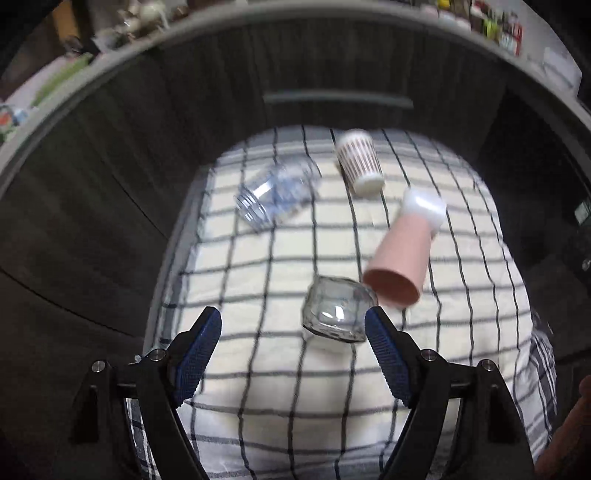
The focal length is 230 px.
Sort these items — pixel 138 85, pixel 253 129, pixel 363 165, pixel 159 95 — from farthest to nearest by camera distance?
1. pixel 253 129
2. pixel 159 95
3. pixel 138 85
4. pixel 363 165

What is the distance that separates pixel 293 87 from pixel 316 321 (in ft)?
2.723

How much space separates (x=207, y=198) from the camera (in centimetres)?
38.2

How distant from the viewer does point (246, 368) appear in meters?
0.241

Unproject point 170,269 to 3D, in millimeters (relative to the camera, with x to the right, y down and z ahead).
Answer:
(-513, 78, 853)

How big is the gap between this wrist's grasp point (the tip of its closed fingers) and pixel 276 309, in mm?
152

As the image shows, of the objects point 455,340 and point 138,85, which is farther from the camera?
point 138,85

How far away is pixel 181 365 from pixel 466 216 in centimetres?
45.0

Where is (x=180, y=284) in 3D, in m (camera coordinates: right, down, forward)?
(-0.166, 0.049, 0.303)

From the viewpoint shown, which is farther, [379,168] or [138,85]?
[138,85]

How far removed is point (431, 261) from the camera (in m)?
0.291

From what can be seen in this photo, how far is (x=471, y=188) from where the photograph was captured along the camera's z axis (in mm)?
351

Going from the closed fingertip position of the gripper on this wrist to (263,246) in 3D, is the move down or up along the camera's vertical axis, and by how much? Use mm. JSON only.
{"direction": "up", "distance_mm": 41}

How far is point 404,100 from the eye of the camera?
0.660m

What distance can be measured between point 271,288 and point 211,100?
836 millimetres

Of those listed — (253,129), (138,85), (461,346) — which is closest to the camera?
(461,346)

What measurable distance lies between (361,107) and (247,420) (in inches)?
38.31

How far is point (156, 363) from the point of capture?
6.4 cm

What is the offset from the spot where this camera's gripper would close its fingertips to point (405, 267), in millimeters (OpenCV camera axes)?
(117, -18, 84)

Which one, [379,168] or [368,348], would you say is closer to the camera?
[368,348]

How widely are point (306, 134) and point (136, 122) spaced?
58.9cm

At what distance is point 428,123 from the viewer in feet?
2.380

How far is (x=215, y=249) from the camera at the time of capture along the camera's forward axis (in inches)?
12.90

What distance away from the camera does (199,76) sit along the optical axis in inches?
24.19

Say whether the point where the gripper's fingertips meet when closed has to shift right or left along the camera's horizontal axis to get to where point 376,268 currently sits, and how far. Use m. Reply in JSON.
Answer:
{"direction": "right", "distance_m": 0.088}

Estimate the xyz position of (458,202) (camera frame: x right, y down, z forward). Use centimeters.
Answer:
(31.2, -9.2, 33.8)

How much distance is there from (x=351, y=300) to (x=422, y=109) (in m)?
0.918
